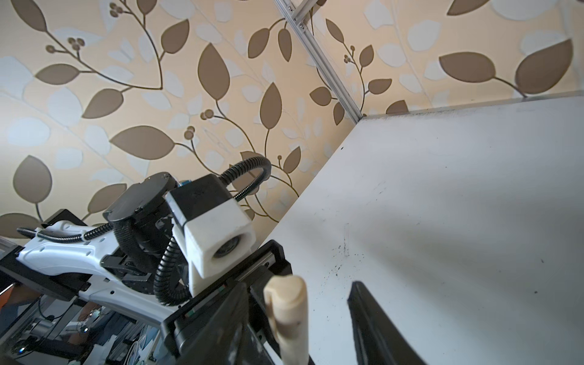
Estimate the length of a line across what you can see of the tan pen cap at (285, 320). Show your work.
Real size ≈ 1.7 cm
Edges: (268, 321), (308, 319)
Apparent size = √((308 − 268)² + (321 − 319)²) = 40 px
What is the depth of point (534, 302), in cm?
23.9
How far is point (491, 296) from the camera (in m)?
0.27
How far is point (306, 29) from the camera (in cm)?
72.9
